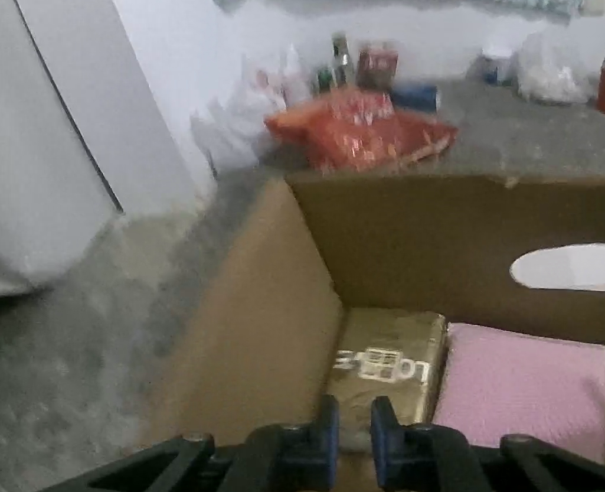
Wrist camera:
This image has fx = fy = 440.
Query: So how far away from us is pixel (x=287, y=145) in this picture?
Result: 1.26 m
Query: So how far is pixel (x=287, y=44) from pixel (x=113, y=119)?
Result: 0.68 m
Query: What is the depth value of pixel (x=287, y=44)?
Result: 1.47 m
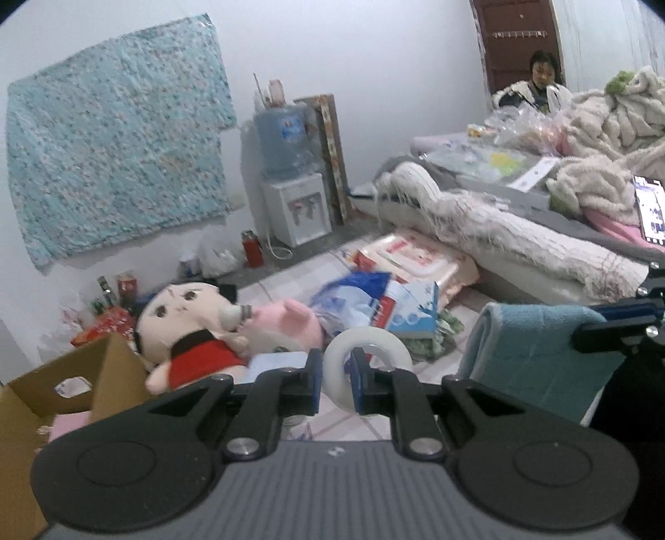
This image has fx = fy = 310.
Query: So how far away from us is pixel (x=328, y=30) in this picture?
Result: 1.46 m
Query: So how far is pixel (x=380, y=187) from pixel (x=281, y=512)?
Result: 0.61 m
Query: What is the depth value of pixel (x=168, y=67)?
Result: 1.18 m
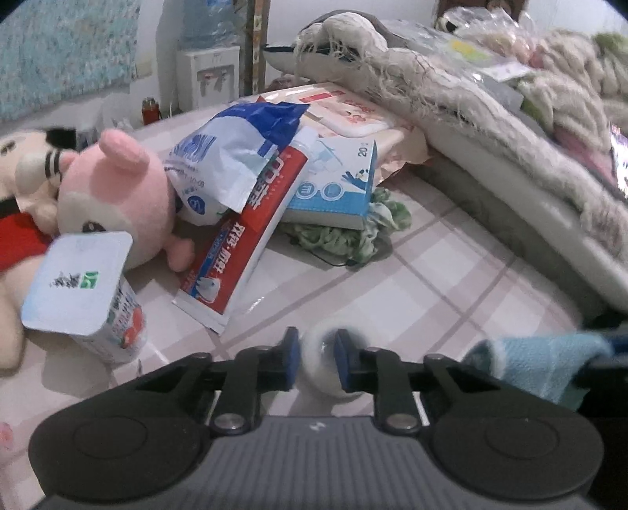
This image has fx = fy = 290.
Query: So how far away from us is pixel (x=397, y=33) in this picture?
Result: 0.35 m
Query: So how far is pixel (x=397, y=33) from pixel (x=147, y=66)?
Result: 1.41 m
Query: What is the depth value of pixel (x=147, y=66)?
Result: 1.07 m
